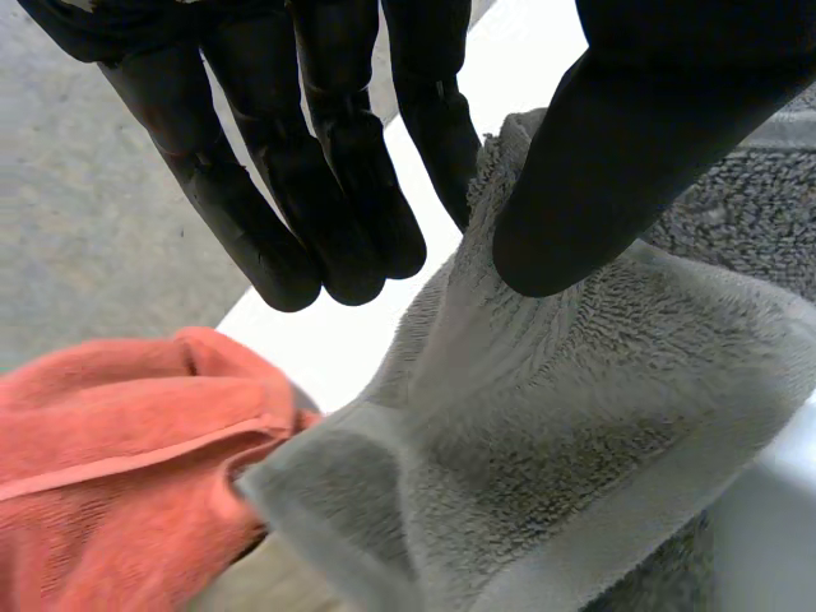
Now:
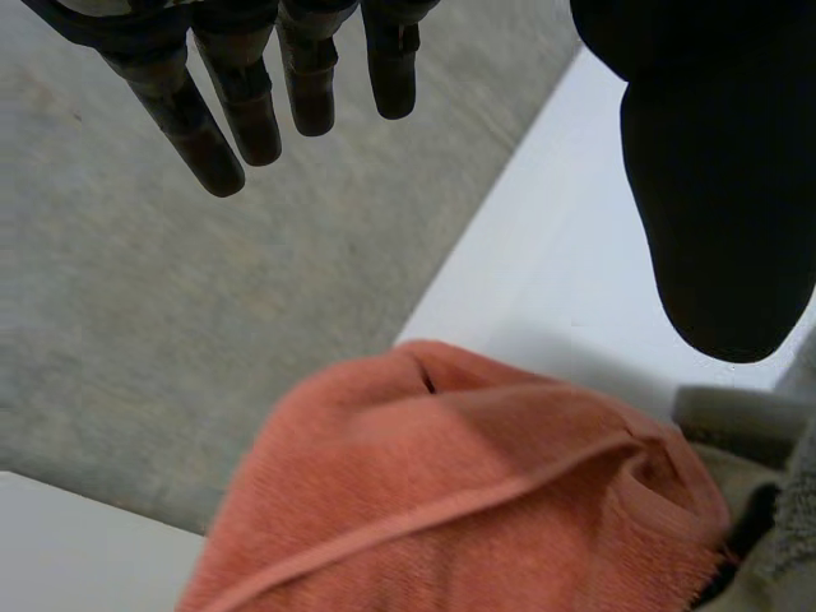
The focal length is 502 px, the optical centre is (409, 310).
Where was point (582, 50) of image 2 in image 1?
hidden
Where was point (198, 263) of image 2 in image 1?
[10, 225]
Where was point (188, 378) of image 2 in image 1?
out of view
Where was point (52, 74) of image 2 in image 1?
out of view
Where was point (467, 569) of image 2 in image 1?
[105, 523]
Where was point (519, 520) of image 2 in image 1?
[163, 486]
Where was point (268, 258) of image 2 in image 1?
[91, 230]
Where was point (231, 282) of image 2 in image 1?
[48, 249]
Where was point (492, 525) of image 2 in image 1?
[139, 489]
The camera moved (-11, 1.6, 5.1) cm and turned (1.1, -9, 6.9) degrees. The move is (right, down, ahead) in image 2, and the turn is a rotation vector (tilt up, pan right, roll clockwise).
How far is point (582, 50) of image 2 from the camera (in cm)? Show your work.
Match in image 1: hidden, so can't triangulate
Estimated depth ≈ 58.3 cm
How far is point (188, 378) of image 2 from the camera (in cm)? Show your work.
Match in image 1: out of view, so can't triangulate
Estimated depth ≈ 52.2 cm
